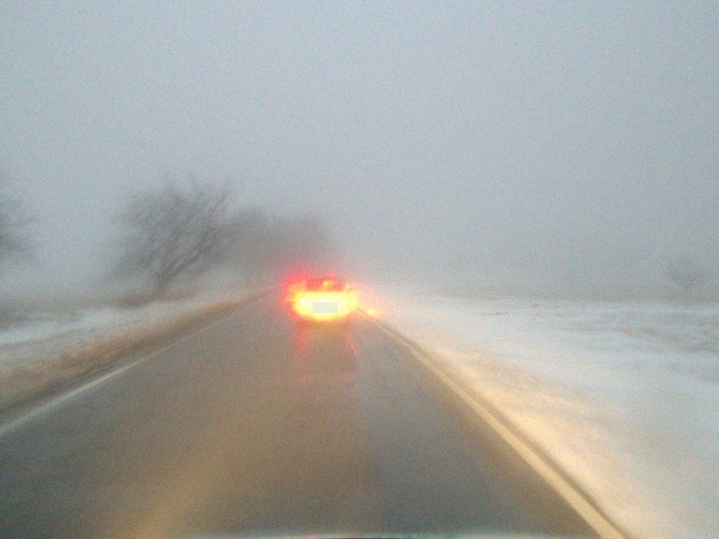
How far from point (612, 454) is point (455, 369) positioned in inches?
207

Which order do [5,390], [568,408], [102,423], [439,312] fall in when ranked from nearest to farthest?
[102,423]
[568,408]
[5,390]
[439,312]

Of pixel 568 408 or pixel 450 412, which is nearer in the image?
pixel 450 412

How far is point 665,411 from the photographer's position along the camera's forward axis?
878 cm

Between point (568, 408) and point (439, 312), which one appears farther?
point (439, 312)

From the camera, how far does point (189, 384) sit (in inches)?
392

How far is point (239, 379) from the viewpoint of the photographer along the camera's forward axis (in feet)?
34.0

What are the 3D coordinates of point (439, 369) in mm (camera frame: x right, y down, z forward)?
(1267, 1500, 11429)

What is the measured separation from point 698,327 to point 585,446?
19.7 metres

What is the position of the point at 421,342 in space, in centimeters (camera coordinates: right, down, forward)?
(134, 152, 1575)

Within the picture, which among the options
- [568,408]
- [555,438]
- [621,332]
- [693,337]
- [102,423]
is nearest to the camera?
[555,438]

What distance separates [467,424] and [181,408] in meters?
3.16

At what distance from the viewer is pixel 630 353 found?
15.9 m

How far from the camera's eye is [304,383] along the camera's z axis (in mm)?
9974

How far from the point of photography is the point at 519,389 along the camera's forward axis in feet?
30.2

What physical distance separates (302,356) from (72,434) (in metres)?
6.73

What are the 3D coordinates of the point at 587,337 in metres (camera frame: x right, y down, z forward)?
(6.05, 1.72, 19.26)

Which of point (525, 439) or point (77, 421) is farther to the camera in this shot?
point (77, 421)

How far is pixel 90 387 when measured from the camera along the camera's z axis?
9799 millimetres

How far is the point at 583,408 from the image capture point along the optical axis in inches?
340

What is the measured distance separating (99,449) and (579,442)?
4.27 meters

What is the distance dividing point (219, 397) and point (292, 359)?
4.06 meters

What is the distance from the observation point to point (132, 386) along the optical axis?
9.61m
